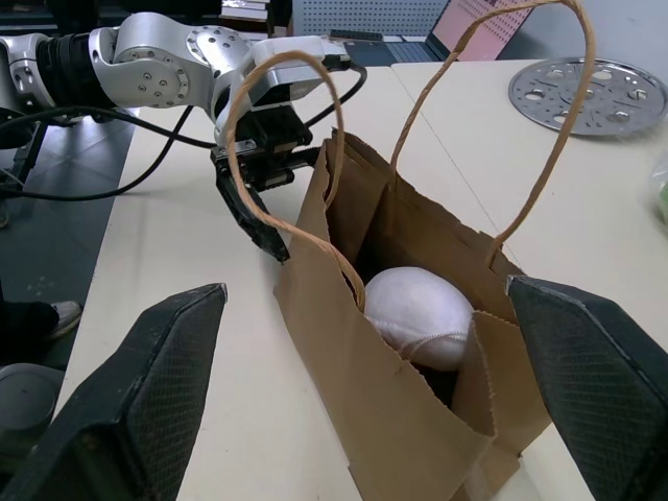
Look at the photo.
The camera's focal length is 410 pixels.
- the white egg-shaped plush toy at column 420, row 314 z distance from camera: 9 inches
- point column 190, row 237 vs point column 419, row 349 nearer: Point column 419, row 349
- point column 267, row 140 to the white egg-shaped plush toy at column 420, row 314 straight line: 6 inches
- depth reading for point column 518, row 71: 25 inches
- point column 267, row 140 z-depth: 11 inches
- point column 384, row 299 ↔ point column 518, row 71 distance: 22 inches
